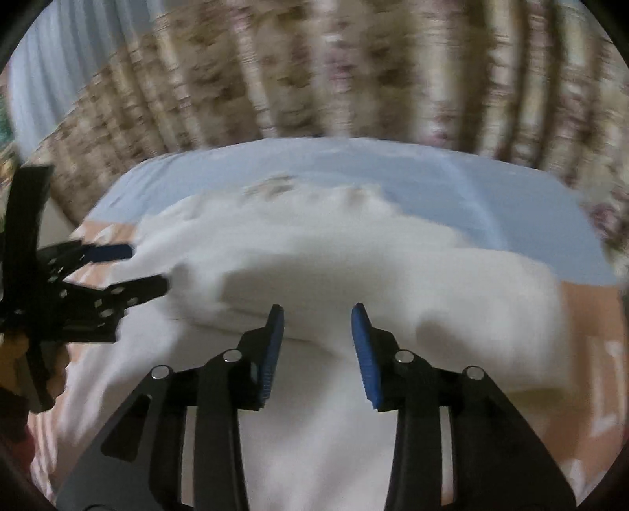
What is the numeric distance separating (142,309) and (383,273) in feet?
0.795

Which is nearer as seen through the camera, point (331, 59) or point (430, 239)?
point (430, 239)

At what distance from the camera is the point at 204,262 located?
22.7cm

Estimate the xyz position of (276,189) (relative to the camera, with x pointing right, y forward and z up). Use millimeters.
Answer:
(-46, 289, 76)

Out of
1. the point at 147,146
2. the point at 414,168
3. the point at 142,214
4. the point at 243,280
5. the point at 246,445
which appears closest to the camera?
the point at 246,445

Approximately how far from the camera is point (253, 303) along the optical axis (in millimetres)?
193

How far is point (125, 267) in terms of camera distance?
8.86 inches

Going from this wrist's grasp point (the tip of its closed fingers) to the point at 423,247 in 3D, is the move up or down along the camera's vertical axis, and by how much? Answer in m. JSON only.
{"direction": "up", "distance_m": 0.040}

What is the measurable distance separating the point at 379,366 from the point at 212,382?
5.5 centimetres

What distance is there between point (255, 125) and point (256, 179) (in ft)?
1.446

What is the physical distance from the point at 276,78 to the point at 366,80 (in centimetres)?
23.0

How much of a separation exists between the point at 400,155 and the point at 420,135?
24.4 centimetres

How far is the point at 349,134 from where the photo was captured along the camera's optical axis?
49.1cm

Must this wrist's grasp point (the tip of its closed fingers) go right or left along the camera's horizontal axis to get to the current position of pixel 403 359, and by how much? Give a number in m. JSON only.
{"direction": "right", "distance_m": 0.030}

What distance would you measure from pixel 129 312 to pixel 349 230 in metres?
0.254

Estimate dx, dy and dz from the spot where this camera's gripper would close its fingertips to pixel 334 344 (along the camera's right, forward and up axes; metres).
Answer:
(0.013, 0.033, -0.029)

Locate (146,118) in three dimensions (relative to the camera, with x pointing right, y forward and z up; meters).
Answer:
(-0.561, 0.574, 0.446)

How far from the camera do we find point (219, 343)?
17.3cm

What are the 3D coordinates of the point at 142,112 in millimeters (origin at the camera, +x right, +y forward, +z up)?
(-571, 551, 459)

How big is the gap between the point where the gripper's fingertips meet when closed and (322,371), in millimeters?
49

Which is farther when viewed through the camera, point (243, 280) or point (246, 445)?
point (243, 280)

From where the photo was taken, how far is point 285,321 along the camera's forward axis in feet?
0.591

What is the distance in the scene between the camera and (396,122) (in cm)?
51.1

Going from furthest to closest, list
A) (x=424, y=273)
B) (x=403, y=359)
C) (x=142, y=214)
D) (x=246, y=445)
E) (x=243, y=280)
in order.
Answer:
(x=142, y=214)
(x=243, y=280)
(x=424, y=273)
(x=246, y=445)
(x=403, y=359)

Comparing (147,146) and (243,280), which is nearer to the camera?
(243,280)

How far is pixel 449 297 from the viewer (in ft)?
0.521

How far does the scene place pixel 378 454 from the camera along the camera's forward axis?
0.106 metres
